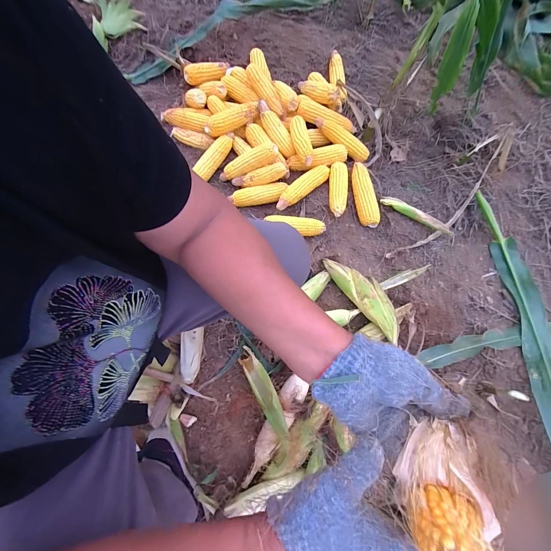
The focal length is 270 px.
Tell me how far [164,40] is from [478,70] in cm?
111.6

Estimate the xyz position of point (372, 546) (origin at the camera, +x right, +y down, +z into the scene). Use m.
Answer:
(0.079, 0.222, 0.220)

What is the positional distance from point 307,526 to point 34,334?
264 millimetres

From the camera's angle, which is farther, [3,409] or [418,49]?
[418,49]

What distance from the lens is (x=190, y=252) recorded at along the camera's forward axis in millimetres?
285

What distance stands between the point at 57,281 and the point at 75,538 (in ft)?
0.818

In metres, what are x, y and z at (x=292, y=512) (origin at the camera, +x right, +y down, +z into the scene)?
(0.014, 0.207, 0.235)

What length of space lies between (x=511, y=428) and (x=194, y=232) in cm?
91.6

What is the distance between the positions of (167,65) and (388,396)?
4.424 feet

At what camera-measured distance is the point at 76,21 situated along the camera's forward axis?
0.170m

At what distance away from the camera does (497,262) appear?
2.673ft

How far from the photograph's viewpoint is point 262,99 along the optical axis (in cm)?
89.3

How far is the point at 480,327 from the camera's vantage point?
2.420 feet

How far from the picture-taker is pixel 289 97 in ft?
2.961

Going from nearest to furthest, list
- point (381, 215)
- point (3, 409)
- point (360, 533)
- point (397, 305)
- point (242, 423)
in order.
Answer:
point (3, 409) → point (360, 533) → point (242, 423) → point (397, 305) → point (381, 215)

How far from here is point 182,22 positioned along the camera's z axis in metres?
1.087

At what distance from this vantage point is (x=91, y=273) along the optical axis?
0.224 meters

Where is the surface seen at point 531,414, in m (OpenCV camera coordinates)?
(0.680, 0.370, 0.716)

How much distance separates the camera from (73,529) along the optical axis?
0.260 m

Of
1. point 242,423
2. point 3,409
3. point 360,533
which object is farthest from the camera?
point 242,423

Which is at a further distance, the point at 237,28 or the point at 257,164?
the point at 237,28

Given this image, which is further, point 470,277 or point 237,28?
point 237,28

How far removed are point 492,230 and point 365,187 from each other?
0.415m
